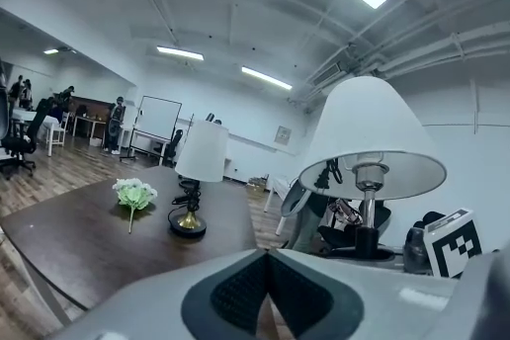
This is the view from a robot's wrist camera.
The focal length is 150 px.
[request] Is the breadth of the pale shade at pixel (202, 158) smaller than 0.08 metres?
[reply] No.
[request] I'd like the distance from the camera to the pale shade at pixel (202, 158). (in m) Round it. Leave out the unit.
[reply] 0.40
